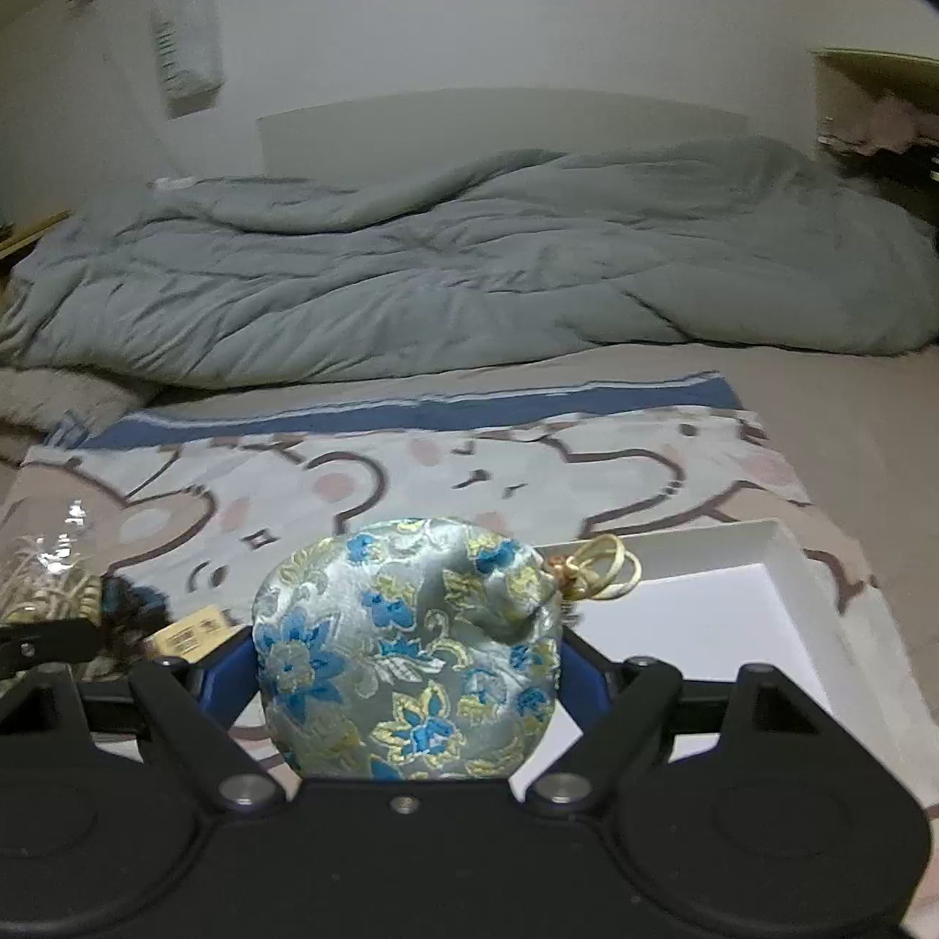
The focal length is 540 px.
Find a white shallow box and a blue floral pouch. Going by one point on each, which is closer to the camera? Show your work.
White shallow box: at (724, 598), depth ≈ 37.7 cm
Blue floral pouch: at (407, 643), depth ≈ 11.7 cm
Depths: 11.7 < 37.7
Closer: blue floral pouch
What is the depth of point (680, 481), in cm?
48.4
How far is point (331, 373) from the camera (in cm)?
74.9
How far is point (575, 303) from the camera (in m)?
0.710
